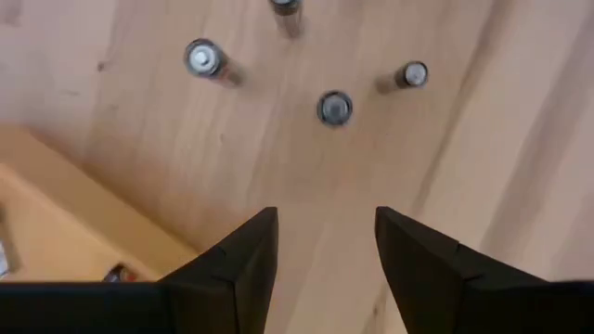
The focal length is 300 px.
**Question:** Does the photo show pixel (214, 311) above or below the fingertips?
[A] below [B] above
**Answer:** [A] below

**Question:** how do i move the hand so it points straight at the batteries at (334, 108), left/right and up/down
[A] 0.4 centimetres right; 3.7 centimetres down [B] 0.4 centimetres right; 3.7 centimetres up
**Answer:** [B] 0.4 centimetres right; 3.7 centimetres up

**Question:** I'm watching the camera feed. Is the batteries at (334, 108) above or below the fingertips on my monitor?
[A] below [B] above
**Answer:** [B] above

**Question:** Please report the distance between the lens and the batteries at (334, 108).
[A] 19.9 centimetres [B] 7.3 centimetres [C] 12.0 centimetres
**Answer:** [C] 12.0 centimetres

